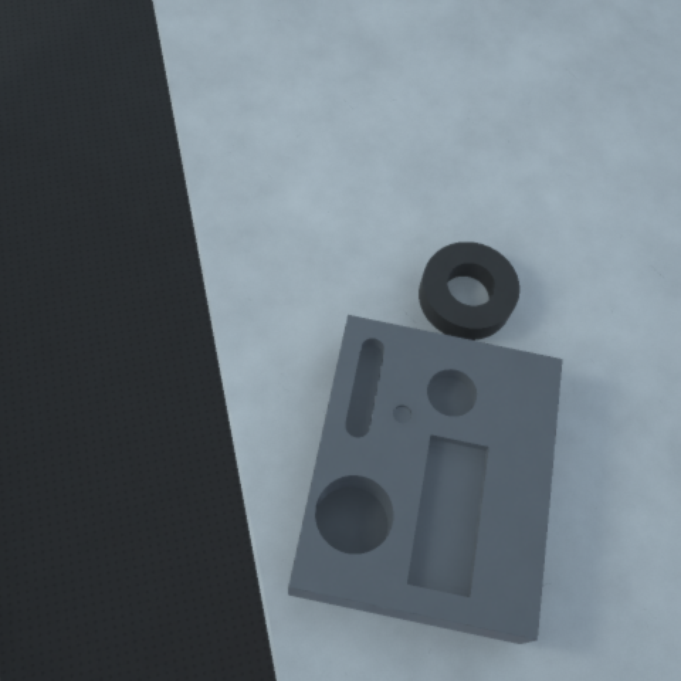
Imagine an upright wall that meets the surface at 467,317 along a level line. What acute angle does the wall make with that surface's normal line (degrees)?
0 deg
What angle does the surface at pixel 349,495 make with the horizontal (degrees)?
1 deg
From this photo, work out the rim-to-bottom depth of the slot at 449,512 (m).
0.008 meters
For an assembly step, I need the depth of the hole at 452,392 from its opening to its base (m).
0.013 meters
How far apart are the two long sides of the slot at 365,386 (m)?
0.015 meters
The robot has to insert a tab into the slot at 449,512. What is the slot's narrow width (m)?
0.035 meters
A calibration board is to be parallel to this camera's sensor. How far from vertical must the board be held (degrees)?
66 deg
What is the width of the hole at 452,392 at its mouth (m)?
0.030 meters
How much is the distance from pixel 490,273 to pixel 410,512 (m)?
0.176 meters
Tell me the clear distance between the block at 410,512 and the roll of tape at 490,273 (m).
0.016 meters
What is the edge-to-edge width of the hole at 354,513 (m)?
0.044 meters
